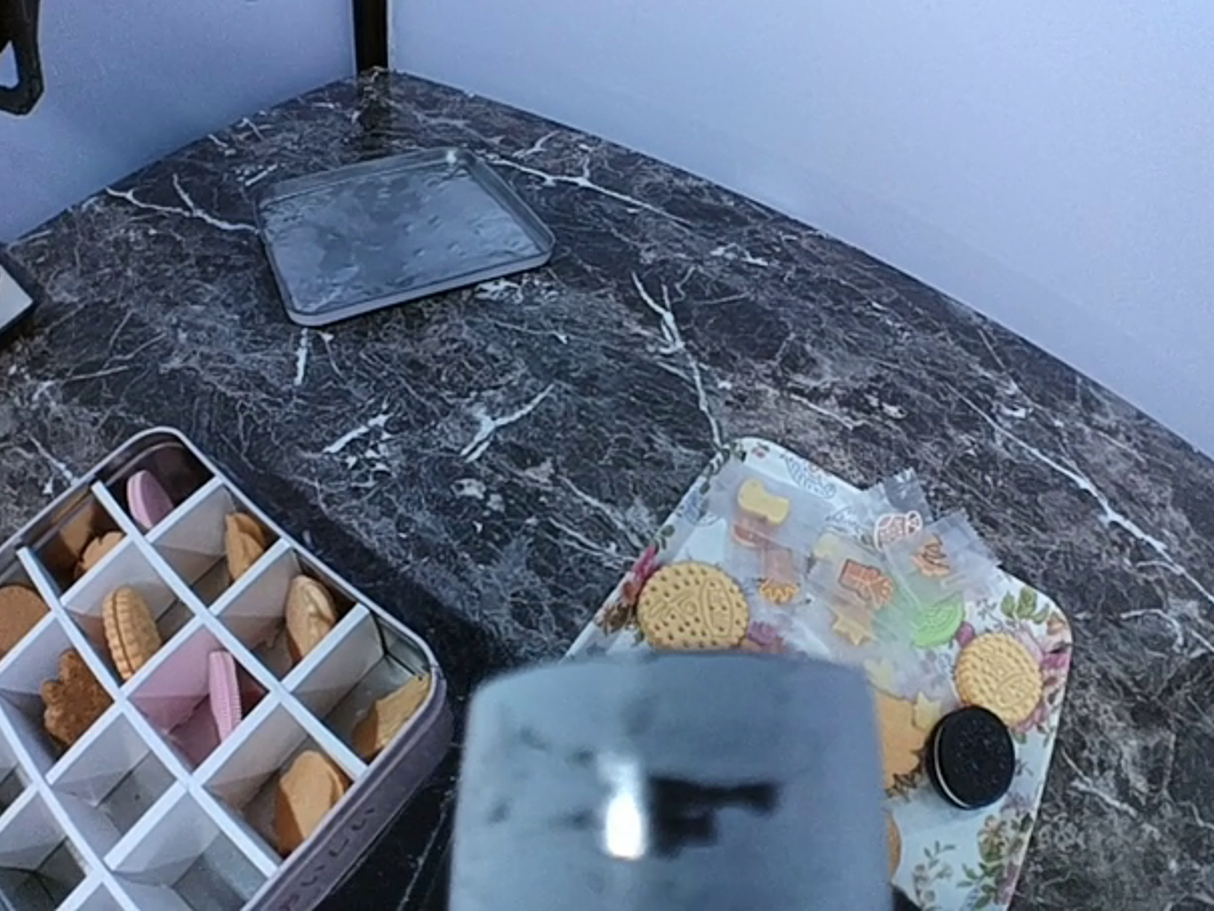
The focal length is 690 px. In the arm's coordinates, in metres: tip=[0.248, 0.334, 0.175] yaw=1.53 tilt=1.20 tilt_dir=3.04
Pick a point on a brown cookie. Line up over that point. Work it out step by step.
Brown cookie: pixel (77, 698)
Going straight down, the gripper lands at: (551, 880)
Gap right in the image ~ -0.188 m
Gap up in the image ~ 0.031 m
Image right, in the arm's axes = (cos(yaw), sin(yaw)) = (cos(1.53), sin(1.53)) = (0.041, 0.999)
Image up, in the arm's axes = (-sin(yaw), cos(yaw)) = (-0.999, 0.041)
Move = gap right * image right + gap up * image up = -0.188 * (0.041, 0.999) + 0.031 * (-0.999, 0.041) = (-0.039, -0.187) m
Goal = tip + move = (0.248, 0.334) + (-0.039, -0.187) = (0.209, 0.147) m
Distance to move = sqrt((-0.039)**2 + (-0.187)**2) = 0.191 m
Already lined up (within 0.02 m)? 0.191 >= 0.02, so no
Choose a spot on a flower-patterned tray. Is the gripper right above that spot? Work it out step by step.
Flower-patterned tray: pixel (961, 855)
Going straight down, the gripper lands at: (551, 880)
Gap right in the image ~ 0.168 m
Gap up in the image ~ -0.003 m
Image right, in the arm's axes = (cos(yaw), sin(yaw)) = (cos(1.53), sin(1.53)) = (0.041, 0.999)
Image up, in the arm's axes = (-sin(yaw), cos(yaw)) = (-0.999, 0.041)
Move = gap right * image right + gap up * image up = 0.168 * (0.041, 0.999) + (-0.003) * (-0.999, 0.041) = (0.010, 0.168) m
Goal = tip + move = (0.248, 0.334) + (0.010, 0.168) = (0.258, 0.502) m
Distance to move = sqrt(0.010**2 + 0.168**2) = 0.168 m
Lined up (within 0.02 m)? 0.168 >= 0.02, so no
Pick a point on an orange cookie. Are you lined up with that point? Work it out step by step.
Orange cookie: pixel (125, 614)
Going straight down, the gripper lands at: (551, 880)
Gap right in the image ~ -0.166 m
Gap up in the image ~ 0.063 m
Image right, in the arm's axes = (cos(yaw), sin(yaw)) = (cos(1.53), sin(1.53)) = (0.041, 0.999)
Image up, in the arm's axes = (-sin(yaw), cos(yaw)) = (-0.999, 0.041)
Move = gap right * image right + gap up * image up = -0.166 * (0.041, 0.999) + 0.063 * (-0.999, 0.041) = (-0.070, -0.163) m
Goal = tip + move = (0.248, 0.334) + (-0.070, -0.163) = (0.178, 0.171) m
Distance to move = sqrt((-0.070)**2 + (-0.163)**2) = 0.177 m
Lined up (within 0.02 m)? 0.177 >= 0.02, so no
